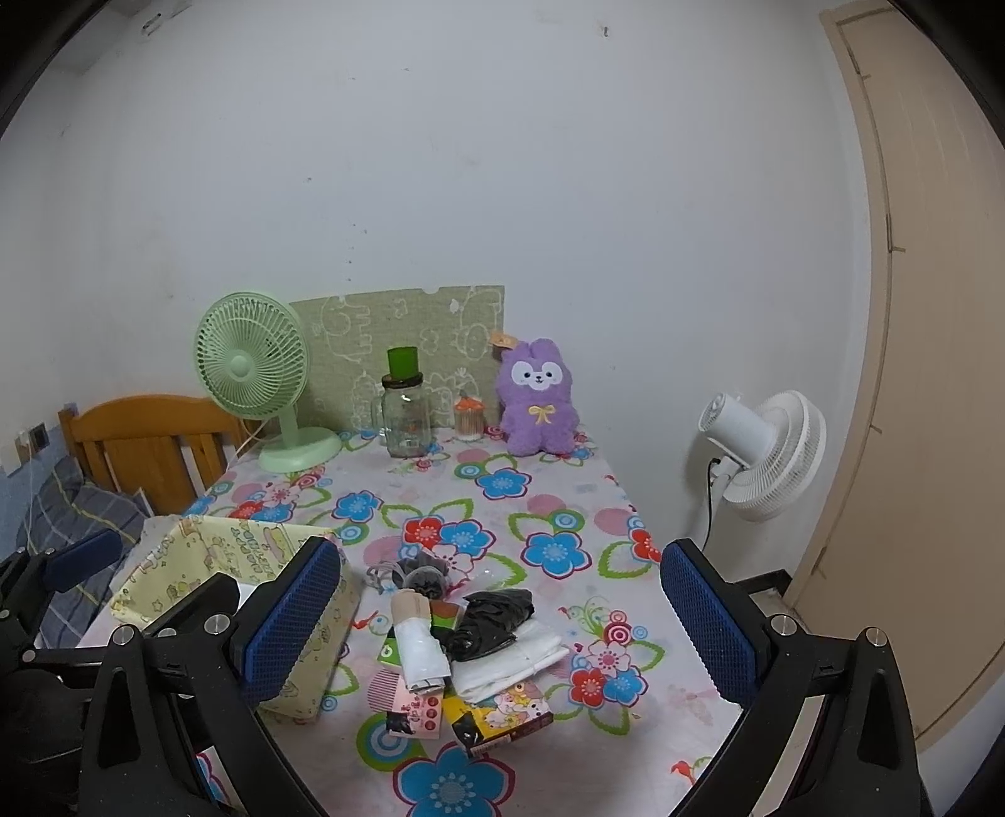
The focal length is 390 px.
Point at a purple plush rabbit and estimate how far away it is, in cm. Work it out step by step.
Pixel: (535, 381)
Endpoints: (503, 402), (570, 394)
Apparent span = sqrt((570 - 503)**2 + (402 - 394)**2) = 67 px
Actual span ~ 12.0 cm
Distance from the camera = focal length * actual span / apparent span = 390 * 12.0 / 67 = 69.9 cm
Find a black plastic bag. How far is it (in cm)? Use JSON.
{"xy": [494, 614], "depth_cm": 27.4}
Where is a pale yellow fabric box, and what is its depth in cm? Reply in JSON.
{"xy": [200, 545], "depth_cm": 32.0}
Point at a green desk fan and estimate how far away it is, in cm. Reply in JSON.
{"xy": [252, 361], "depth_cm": 49.5}
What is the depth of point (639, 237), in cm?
67.1
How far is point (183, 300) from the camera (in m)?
0.640
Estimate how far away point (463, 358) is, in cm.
75.2
